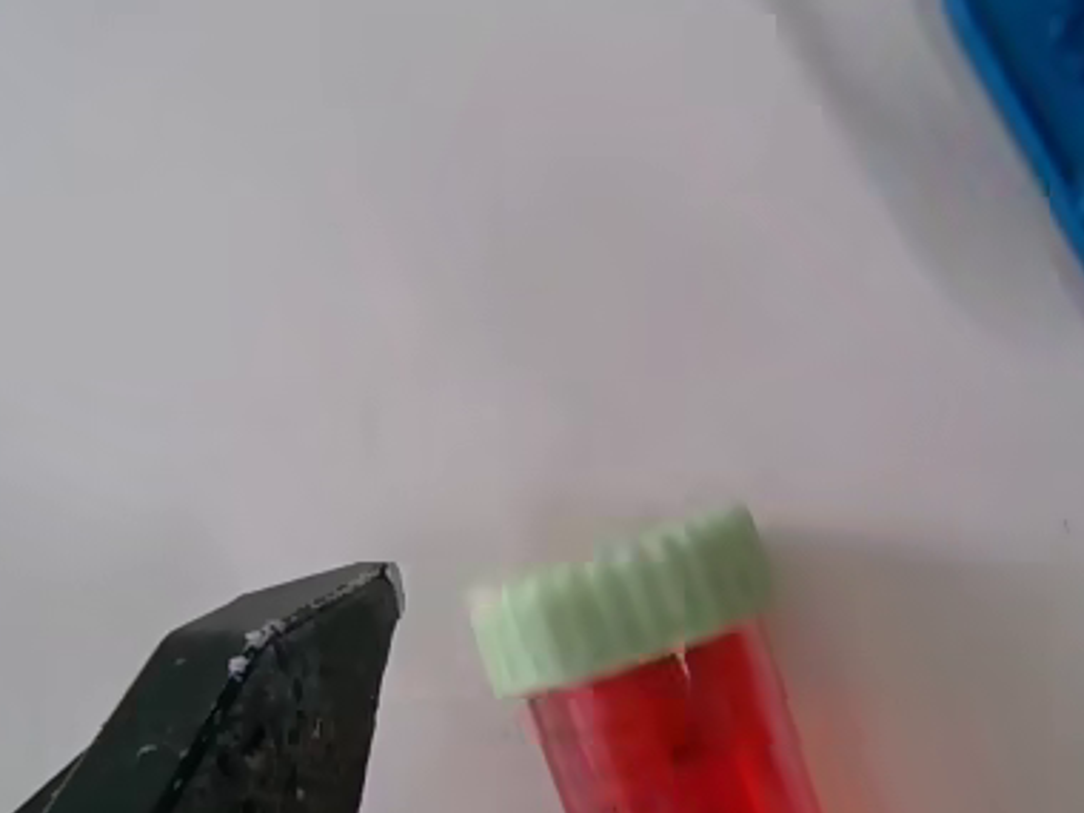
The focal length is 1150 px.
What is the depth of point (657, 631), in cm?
12.4
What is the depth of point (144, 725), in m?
0.067
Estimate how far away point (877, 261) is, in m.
0.150
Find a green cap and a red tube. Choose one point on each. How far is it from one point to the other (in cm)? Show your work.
Green cap: at (663, 589), depth ≈ 12.5 cm
Red tube: at (668, 751), depth ≈ 12.6 cm
Gap across the image ≈ 1.8 cm
Depth gap = 12.6 − 12.5 = 0.1 cm
Distance = √(gap across the image² + depth gap²) = √(1.8² + 0.1²) = 1.8 cm
